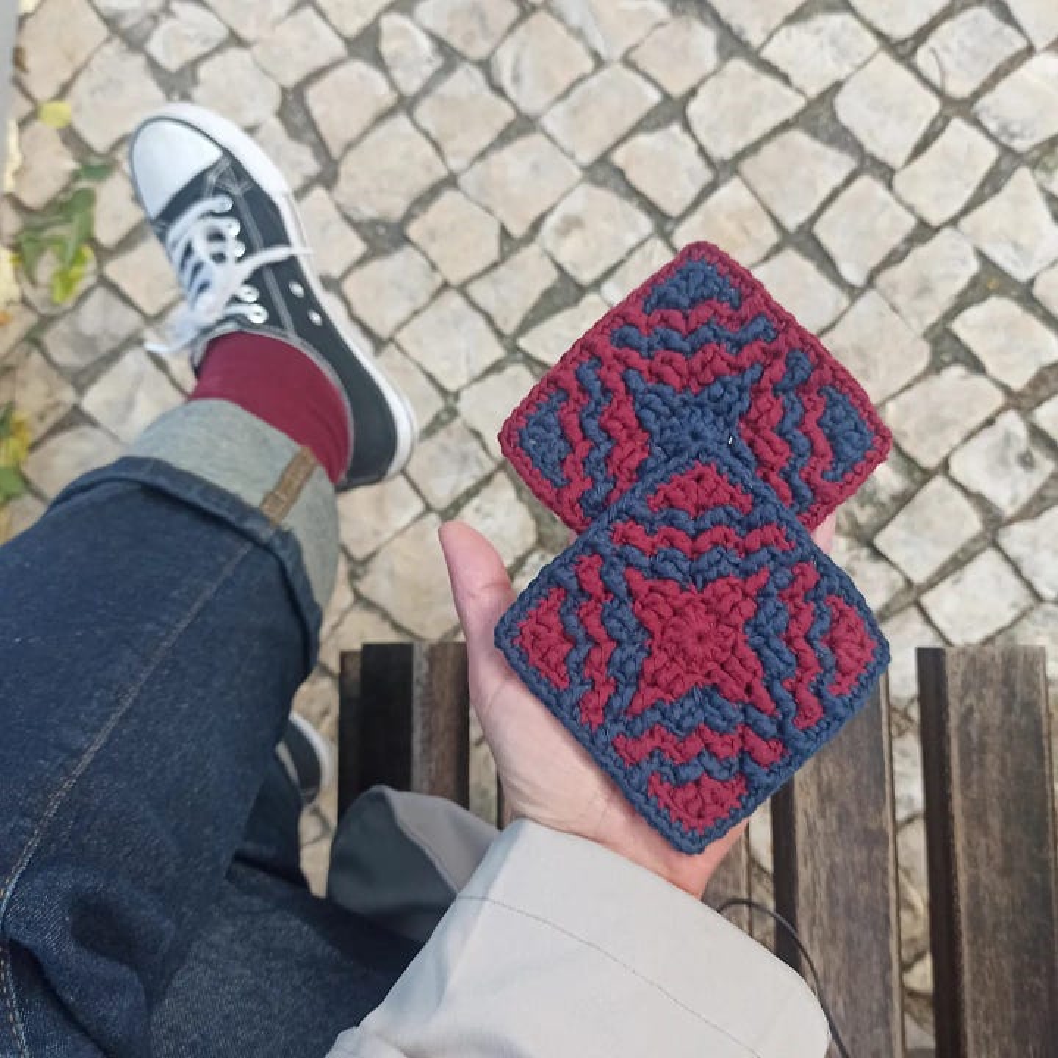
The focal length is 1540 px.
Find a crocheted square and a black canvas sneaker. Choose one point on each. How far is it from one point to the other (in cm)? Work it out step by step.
Crocheted square: at (695, 647), depth ≈ 61.7 cm
Black canvas sneaker: at (256, 268), depth ≈ 91.3 cm
Difference in the image plane ≈ 30.4 cm
Depth difference = 91.3 - 61.7 = 29.6 cm
Total distance = √(difference in the image plane² + depth difference²) = √(30.4² + 29.6²) = 42.4 cm
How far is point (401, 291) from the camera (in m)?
0.979
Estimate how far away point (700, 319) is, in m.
0.642
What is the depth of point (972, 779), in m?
0.667
